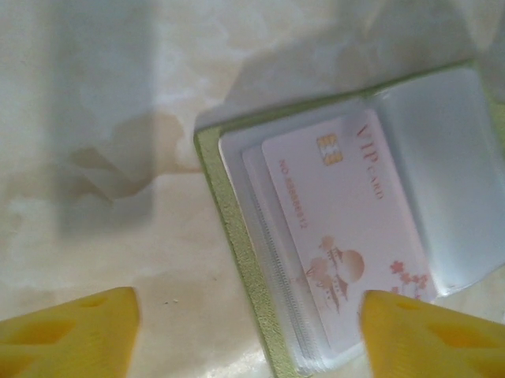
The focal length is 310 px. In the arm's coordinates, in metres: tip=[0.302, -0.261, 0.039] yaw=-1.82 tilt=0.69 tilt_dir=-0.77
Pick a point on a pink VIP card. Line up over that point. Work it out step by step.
Pink VIP card: at (347, 237)
Spot straight below the gripper: (224, 290)
Error right in the image ≈ 0.048 m
Error up in the image ≈ 0.019 m
Image right, in the arm's axes = (cos(yaw), sin(yaw)) = (cos(-1.82), sin(-1.82)) = (-0.247, -0.969)
Image up, in the arm's axes = (-sin(yaw), cos(yaw)) = (0.969, -0.247)
Move = error right × image right + error up × image up = 0.048 × (-0.247, -0.969) + 0.019 × (0.969, -0.247) = (0.007, -0.051) m
Target = tip + move = (0.302, -0.261) + (0.007, -0.051) = (0.309, -0.312) m
Distance to move = √(0.007² + (-0.051)²) = 0.051 m
Already lined up (within 0.02 m)? 0.051 ≥ 0.02, so no
